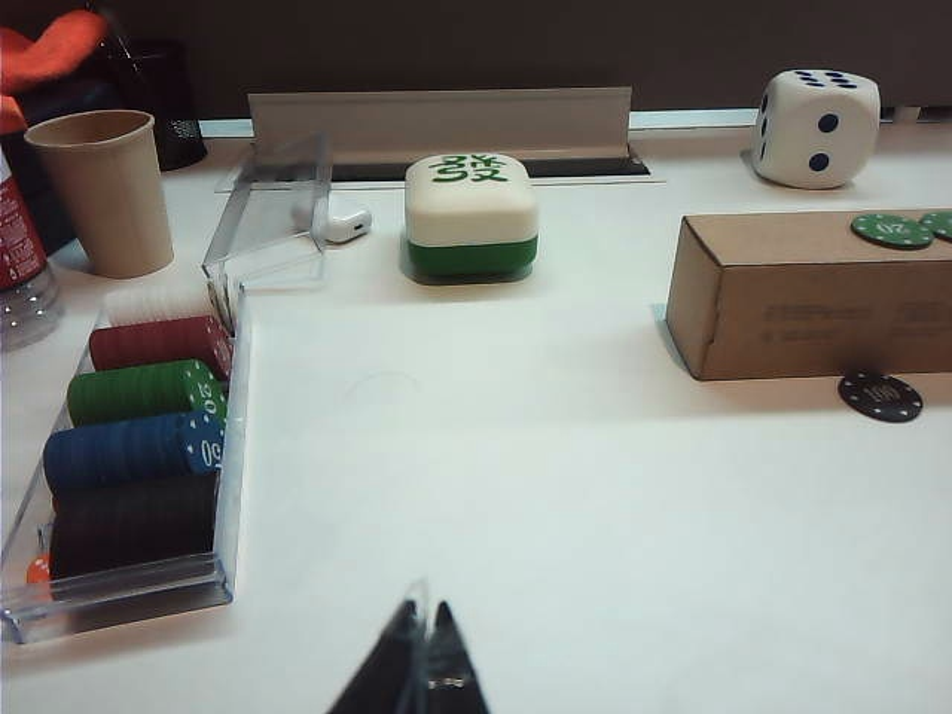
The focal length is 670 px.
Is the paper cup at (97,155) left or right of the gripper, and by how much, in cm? 22.6 centimeters to the left.
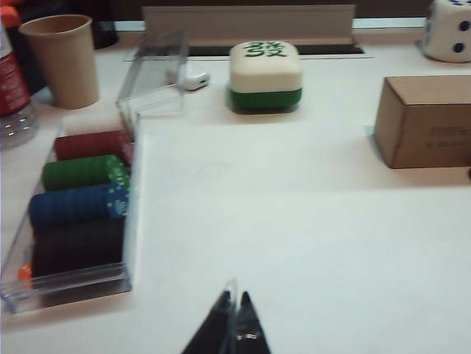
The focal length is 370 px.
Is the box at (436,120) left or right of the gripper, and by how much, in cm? 15.3 centimeters to the right.
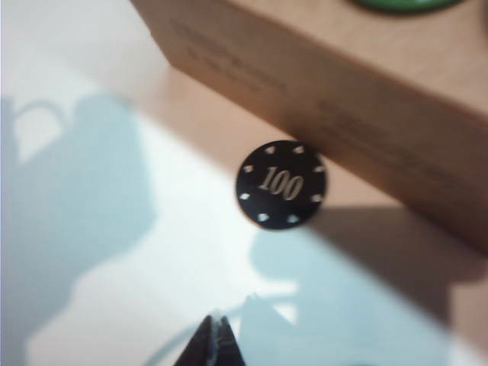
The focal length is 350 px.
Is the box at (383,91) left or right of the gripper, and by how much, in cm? 4.0 centimeters to the right.
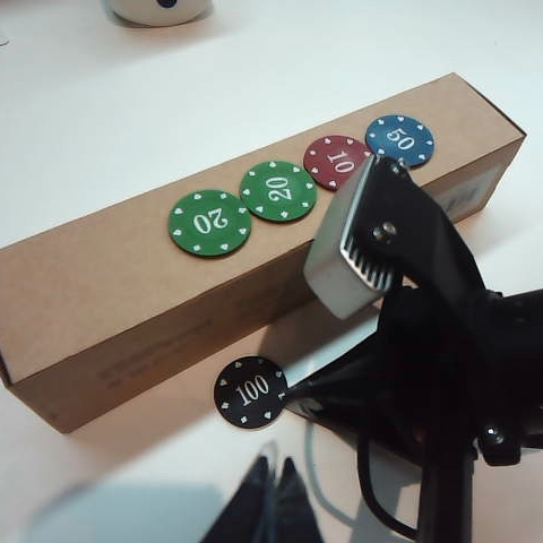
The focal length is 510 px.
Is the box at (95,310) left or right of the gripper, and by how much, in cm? 8.6 centimeters to the left.
